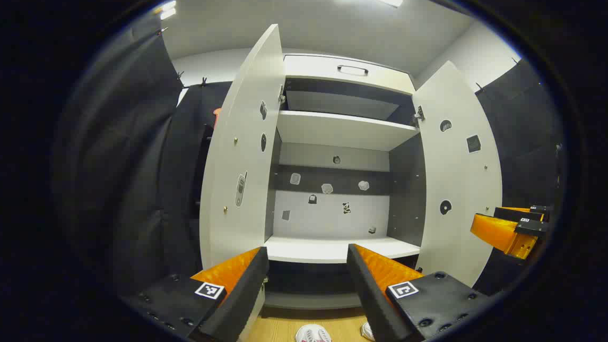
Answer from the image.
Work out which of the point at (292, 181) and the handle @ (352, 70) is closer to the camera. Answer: the handle @ (352, 70)
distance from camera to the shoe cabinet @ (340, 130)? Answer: 22.9 in
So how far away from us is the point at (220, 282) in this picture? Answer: 3.0 in
